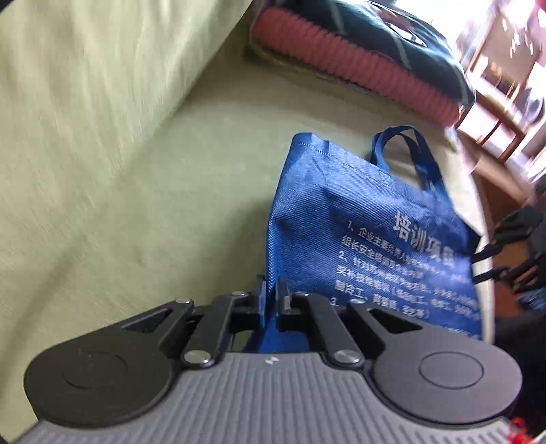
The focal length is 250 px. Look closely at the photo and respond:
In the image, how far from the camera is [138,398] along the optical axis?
4.1 cm

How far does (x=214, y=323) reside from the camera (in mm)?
77

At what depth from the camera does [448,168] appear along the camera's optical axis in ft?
1.220

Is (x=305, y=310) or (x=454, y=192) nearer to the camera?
(x=305, y=310)

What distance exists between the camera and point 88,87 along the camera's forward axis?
0.167 metres

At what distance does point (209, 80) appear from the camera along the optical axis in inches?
15.63

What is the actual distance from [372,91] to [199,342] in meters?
0.543

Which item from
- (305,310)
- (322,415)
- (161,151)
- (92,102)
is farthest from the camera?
(161,151)

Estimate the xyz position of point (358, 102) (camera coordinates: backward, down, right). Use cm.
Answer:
(-42.8, -23.8, 15.8)

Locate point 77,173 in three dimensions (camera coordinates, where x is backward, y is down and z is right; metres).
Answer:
(-0.195, -0.055, -0.200)

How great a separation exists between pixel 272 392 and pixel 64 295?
226 mm

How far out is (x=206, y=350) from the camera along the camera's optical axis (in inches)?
2.40

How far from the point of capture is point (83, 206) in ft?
0.696

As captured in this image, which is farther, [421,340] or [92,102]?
[92,102]

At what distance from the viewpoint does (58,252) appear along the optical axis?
0.183 m

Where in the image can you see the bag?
(358, 219)

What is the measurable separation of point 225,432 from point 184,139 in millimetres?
334

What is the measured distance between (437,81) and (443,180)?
0.242 m
